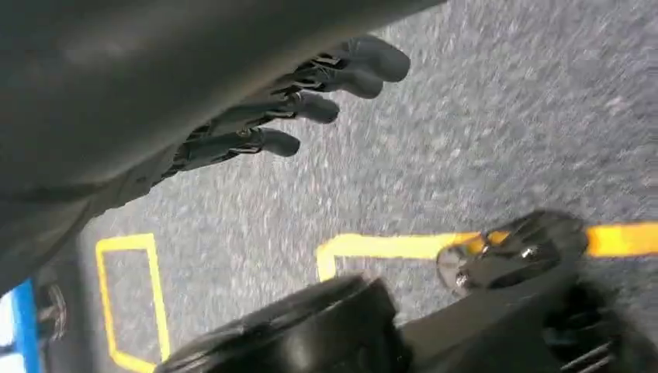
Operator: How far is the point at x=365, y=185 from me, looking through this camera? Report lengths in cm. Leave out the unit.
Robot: 53.4
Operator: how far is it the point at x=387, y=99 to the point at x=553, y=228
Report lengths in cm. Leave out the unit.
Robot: 27.2
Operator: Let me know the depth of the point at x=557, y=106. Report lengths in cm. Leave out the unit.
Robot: 38.5
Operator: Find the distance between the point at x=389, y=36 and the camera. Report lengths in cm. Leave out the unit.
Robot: 47.1
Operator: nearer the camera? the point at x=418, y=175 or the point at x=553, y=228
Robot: point at x=553, y=228
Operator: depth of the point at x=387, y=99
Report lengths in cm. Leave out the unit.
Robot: 48.9
